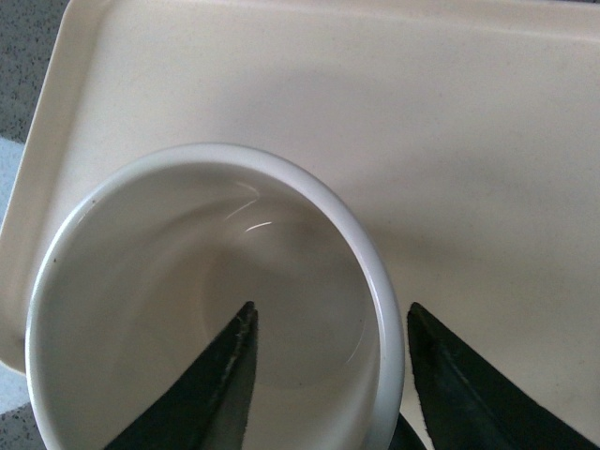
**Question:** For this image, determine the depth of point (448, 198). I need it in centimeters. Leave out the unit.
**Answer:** 16.2

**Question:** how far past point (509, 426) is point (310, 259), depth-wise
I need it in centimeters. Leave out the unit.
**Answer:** 10.9

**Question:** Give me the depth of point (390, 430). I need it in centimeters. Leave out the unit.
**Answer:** 7.5

